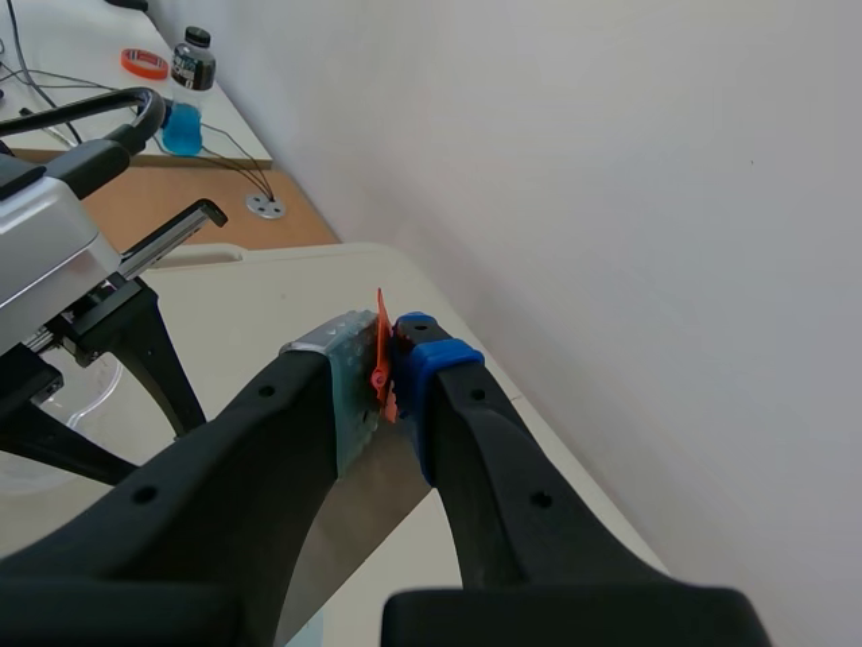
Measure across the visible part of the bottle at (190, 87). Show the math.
Physical size ≈ 22.4 cm
Opposite edges: (182, 154), (198, 28)
Size in pixels = √((198 − 182)² + (154 − 28)²) = 127 px
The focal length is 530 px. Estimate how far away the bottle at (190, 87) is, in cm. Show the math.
Distance from the camera = focal length × physical size / size in pixels = 530 × 22.4 / 127 = 93.5 cm
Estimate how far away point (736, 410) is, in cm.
56.8
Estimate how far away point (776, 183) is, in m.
0.51
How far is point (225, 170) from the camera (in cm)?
101.6
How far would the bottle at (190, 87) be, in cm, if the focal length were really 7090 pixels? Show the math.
Distance from the camera = focal length × physical size / size in pixels = 7090 × 22.4 / 127 = 1250.5 cm
